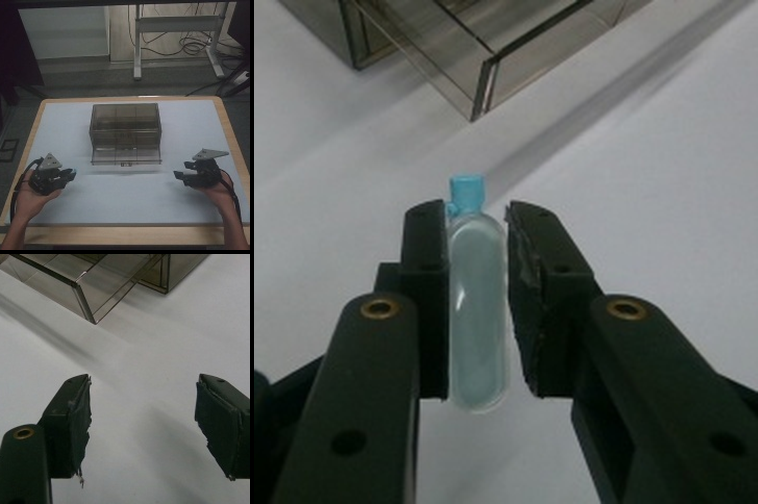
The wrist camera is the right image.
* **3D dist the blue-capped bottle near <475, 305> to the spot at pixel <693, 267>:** 11.7 cm
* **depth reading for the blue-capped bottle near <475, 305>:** 10.1 cm
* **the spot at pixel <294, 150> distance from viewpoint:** 18.9 cm
